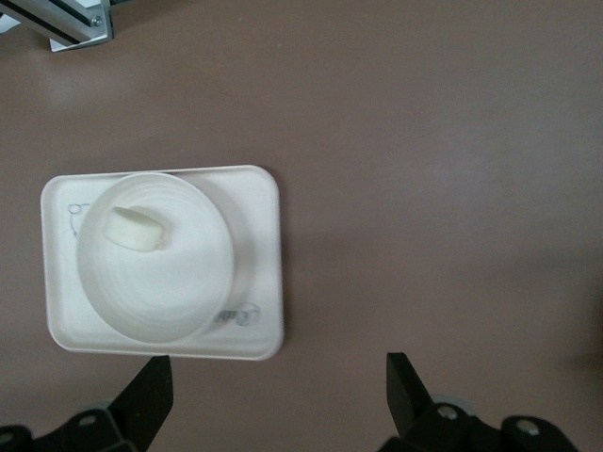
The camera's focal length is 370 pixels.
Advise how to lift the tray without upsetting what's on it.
Keep it level and lift slowly.
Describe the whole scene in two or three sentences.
A white rectangular tray with rounded corners lies on a plain brown surface, holding a round white plate with a small pale object on it. Two black gripper fingers reach in from the bottom edge, and part of a metal frame shows in the top left corner.
What's the minimum gripper opening that fits around the object @ (x=137, y=229) in centimeters? Tell me briefly.
4.1 cm, roughly.
What's the length of the vector from the object @ (x=254, y=264) to the object @ (x=137, y=229) in centimeters? Tell me briefly.
They're about 13.6 cm apart.
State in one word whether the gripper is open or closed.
Open
